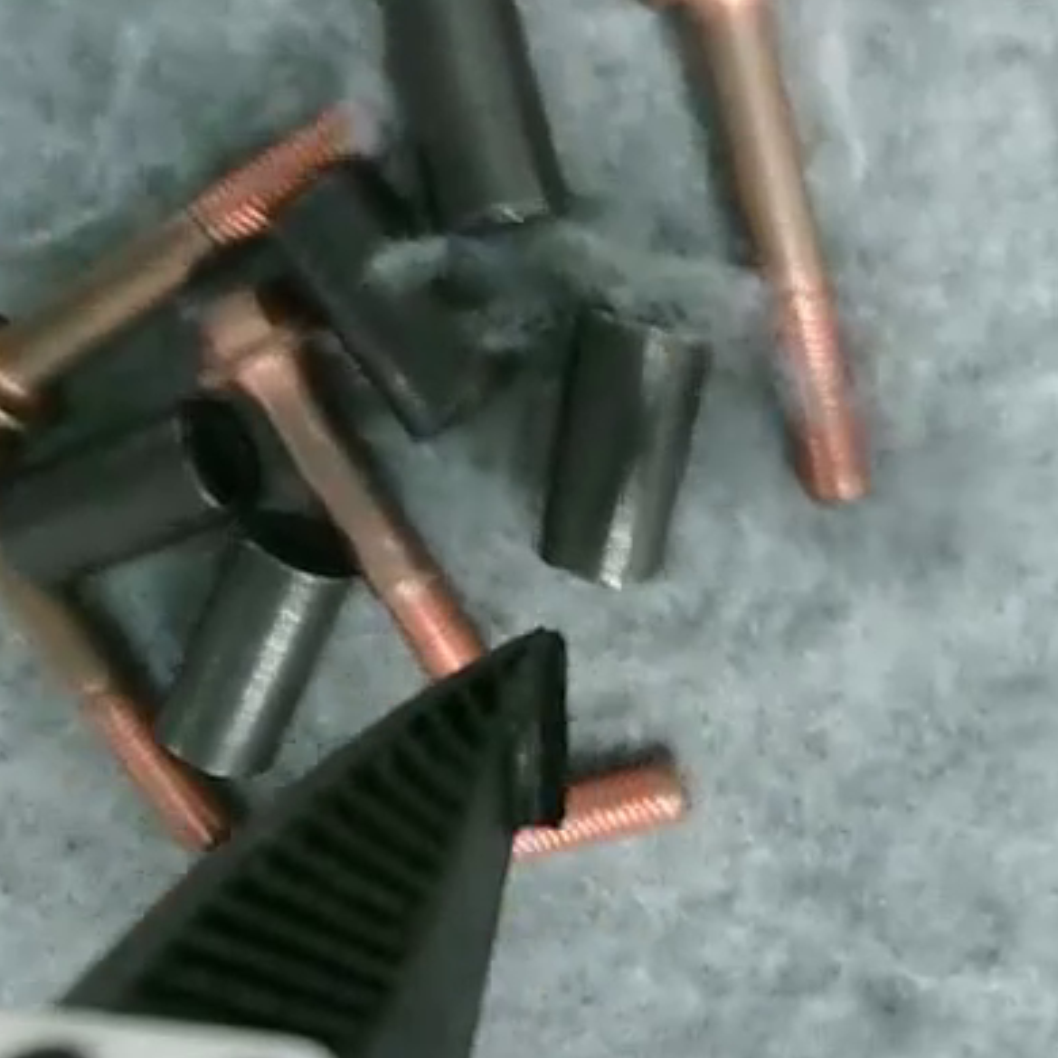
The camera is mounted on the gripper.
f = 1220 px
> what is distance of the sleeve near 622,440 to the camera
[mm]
The distance from the camera to the sleeve near 622,440 is 153 mm.
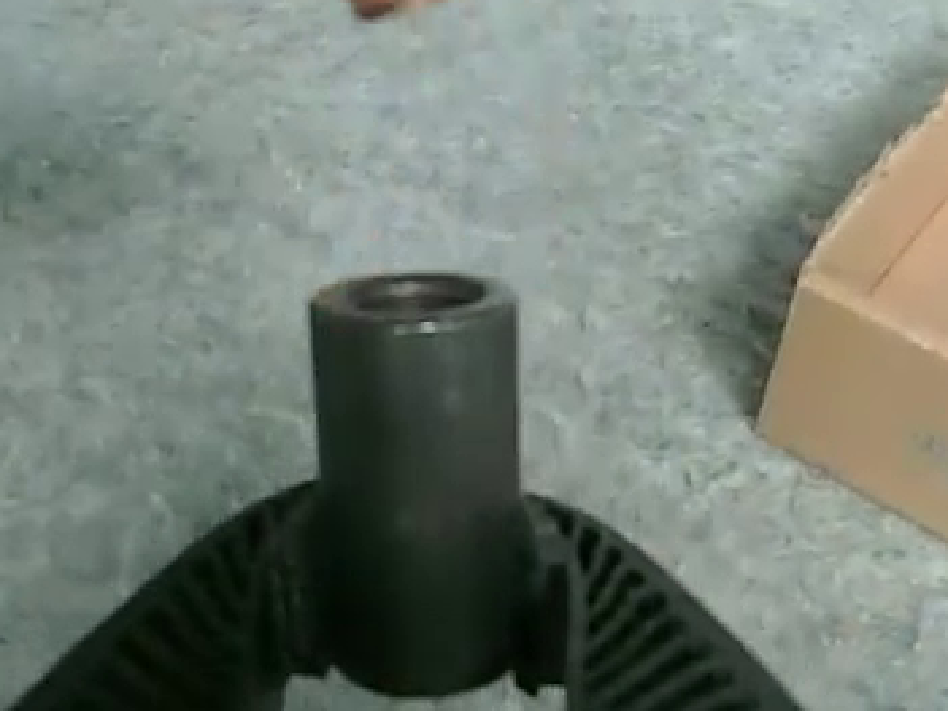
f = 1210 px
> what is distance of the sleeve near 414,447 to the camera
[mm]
The distance from the camera to the sleeve near 414,447 is 108 mm.
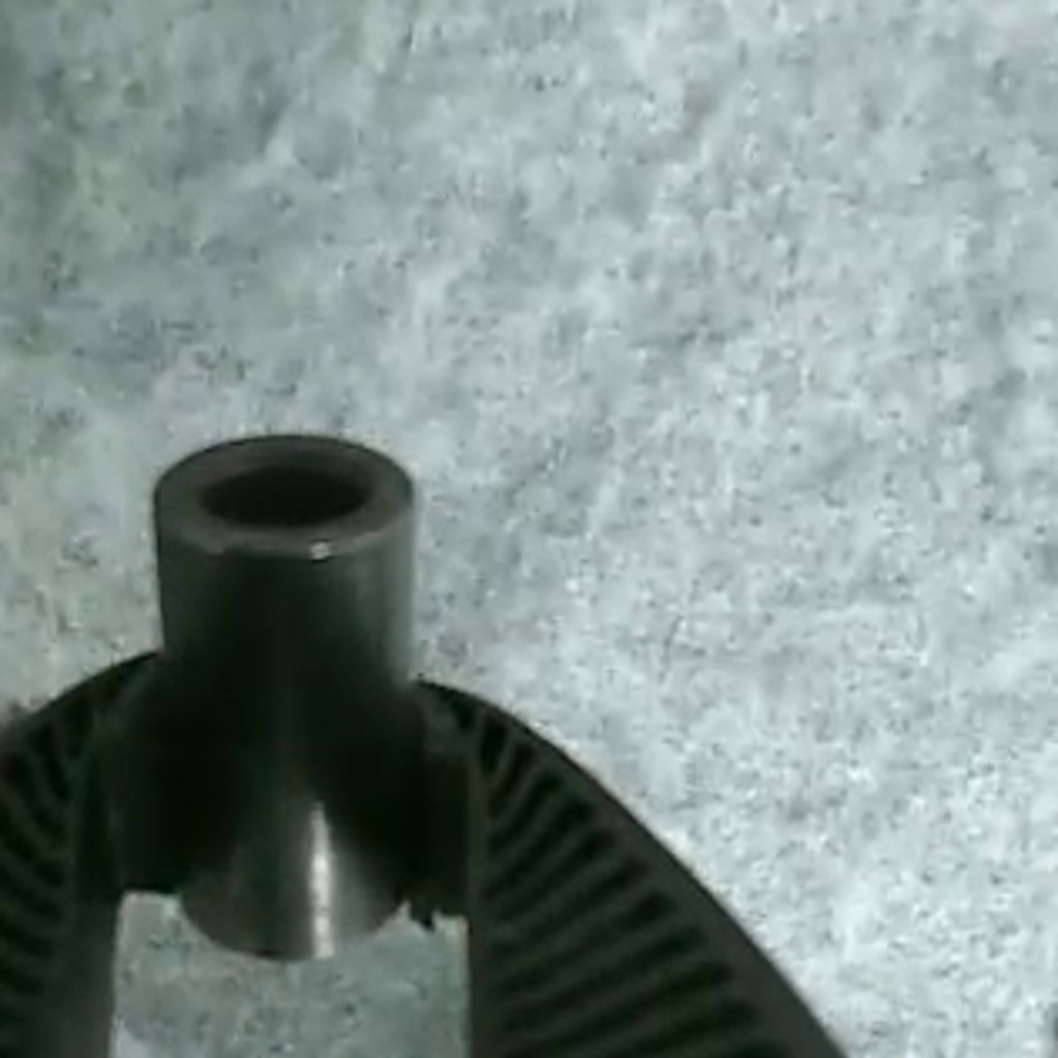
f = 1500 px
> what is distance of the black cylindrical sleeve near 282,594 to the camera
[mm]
The distance from the camera to the black cylindrical sleeve near 282,594 is 104 mm.
